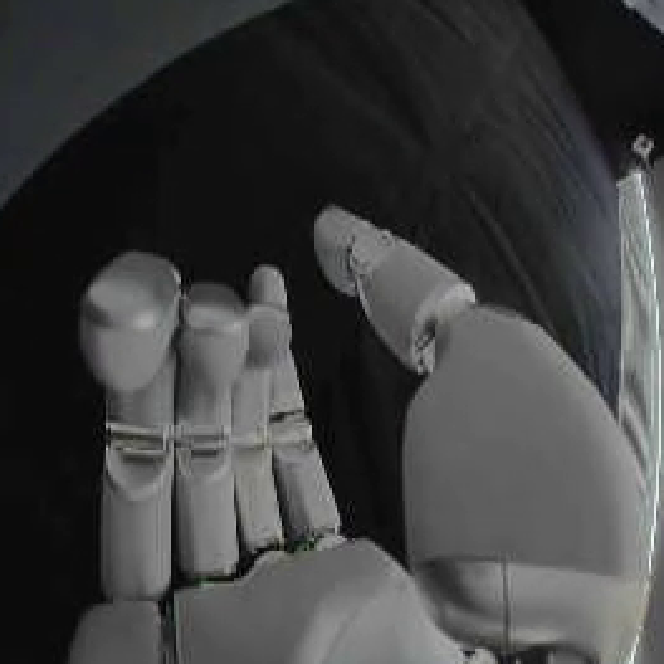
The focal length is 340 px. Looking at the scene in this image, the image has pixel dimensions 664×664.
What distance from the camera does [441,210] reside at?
83.7 centimetres

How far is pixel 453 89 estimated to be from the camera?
1002 millimetres

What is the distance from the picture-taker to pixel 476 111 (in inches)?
41.22

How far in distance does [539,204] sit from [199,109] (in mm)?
1223

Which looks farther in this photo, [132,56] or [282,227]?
[282,227]

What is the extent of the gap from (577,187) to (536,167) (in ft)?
1.640

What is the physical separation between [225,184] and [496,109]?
3.679 feet

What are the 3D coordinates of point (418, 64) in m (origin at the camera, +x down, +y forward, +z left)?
(-0.687, 0.933, -0.269)

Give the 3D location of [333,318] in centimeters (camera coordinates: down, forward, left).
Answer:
(-2.0, 61.9, -0.2)

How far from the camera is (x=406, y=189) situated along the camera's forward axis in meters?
0.785

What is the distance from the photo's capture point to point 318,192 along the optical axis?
26.01 inches

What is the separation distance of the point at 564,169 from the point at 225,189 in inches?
65.70

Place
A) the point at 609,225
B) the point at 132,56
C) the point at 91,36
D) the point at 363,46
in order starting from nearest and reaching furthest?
the point at 91,36 < the point at 132,56 < the point at 363,46 < the point at 609,225

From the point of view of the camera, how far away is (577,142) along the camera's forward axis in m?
1.645

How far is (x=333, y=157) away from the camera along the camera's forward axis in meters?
0.698

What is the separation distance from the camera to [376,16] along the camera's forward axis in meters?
0.887

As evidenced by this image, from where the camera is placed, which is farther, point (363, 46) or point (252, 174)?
point (363, 46)

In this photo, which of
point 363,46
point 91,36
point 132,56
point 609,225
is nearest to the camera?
point 91,36

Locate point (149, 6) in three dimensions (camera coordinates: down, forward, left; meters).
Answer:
(-0.198, 0.192, 0.139)

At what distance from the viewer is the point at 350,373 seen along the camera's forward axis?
0.613 m

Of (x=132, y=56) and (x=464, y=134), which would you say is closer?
(x=132, y=56)

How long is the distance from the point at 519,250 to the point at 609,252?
1.204 m

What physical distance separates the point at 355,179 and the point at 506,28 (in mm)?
1586
